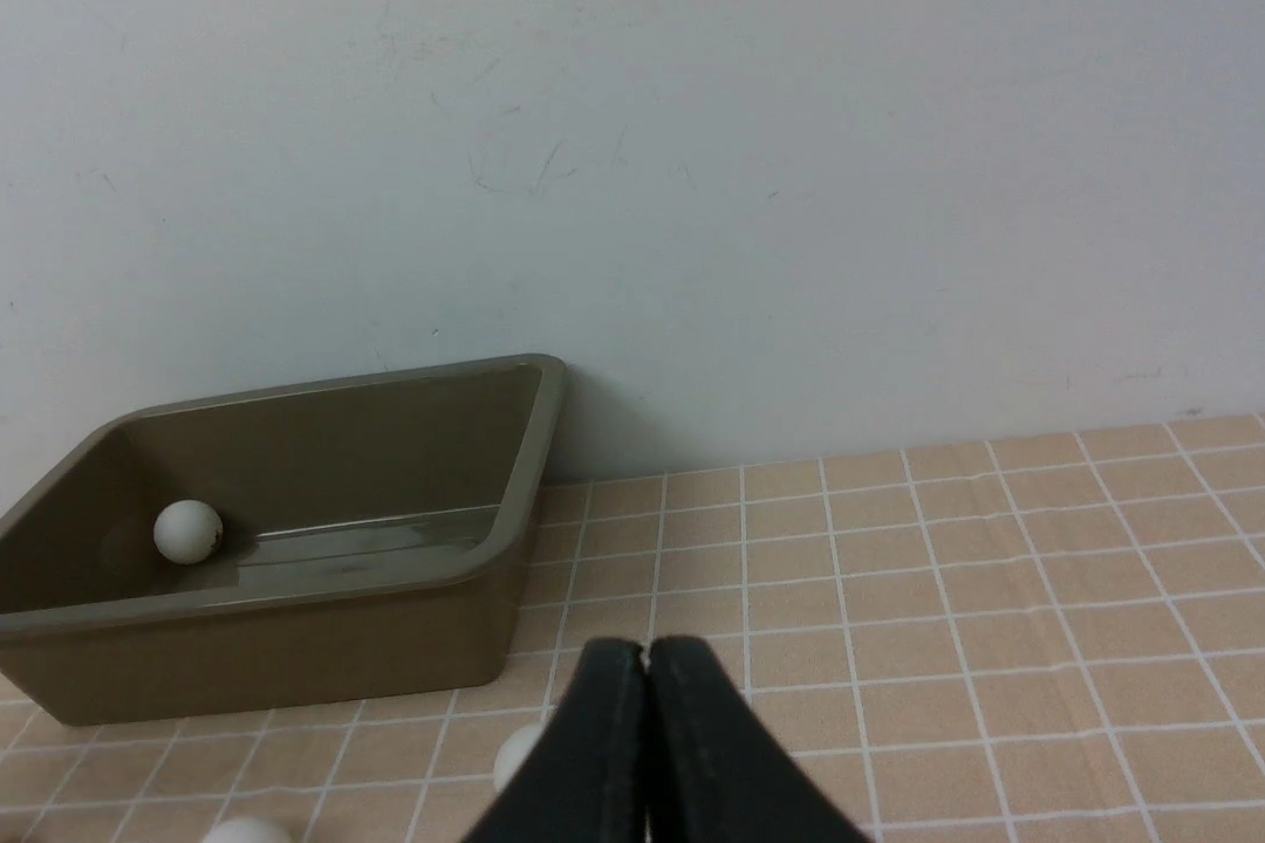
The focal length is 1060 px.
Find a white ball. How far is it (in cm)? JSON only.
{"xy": [190, 525], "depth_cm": 65.7}
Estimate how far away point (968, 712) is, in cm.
45.0
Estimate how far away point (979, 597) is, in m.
0.511
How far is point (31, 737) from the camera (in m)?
0.556
